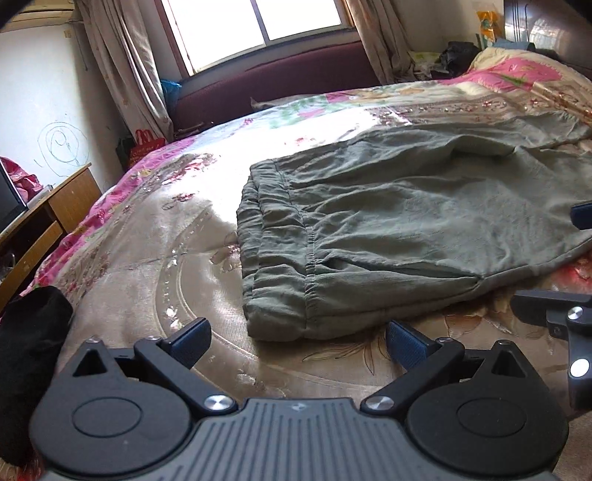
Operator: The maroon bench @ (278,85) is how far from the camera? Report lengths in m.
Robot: 1.753m
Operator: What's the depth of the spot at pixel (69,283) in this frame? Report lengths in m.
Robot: 0.347m
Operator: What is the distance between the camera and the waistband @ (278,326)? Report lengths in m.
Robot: 0.160m
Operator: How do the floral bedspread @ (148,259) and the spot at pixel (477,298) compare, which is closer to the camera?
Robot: The spot at pixel (477,298)
